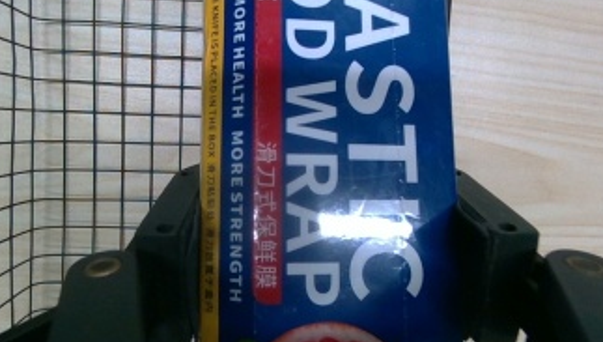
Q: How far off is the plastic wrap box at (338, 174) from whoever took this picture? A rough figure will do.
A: 75 mm
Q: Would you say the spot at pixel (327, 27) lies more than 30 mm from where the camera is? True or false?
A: true
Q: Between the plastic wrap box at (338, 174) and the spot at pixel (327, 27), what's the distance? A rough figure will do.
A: 29 mm
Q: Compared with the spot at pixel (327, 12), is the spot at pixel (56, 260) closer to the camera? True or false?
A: false
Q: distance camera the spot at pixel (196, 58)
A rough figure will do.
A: 180 mm
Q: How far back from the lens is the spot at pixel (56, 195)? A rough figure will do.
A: 177 mm
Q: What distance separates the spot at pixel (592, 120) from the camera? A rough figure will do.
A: 205 mm
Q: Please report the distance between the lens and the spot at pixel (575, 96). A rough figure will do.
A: 203 mm
